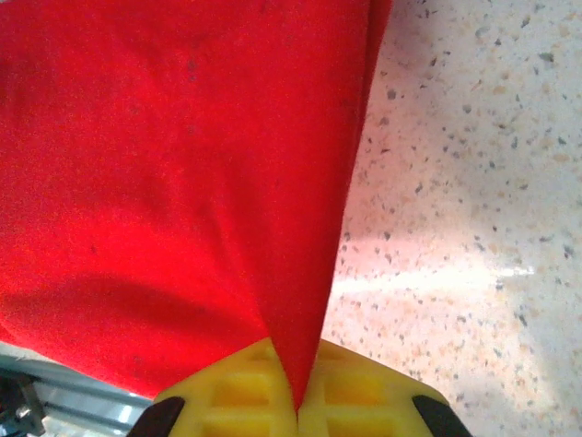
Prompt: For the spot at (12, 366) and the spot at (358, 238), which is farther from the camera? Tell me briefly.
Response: The spot at (12, 366) is further.

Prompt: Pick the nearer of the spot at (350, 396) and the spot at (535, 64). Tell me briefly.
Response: Should be the spot at (350, 396).

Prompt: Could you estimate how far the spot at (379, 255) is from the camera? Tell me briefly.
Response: Estimated at 159 mm.

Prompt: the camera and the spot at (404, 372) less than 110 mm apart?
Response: no

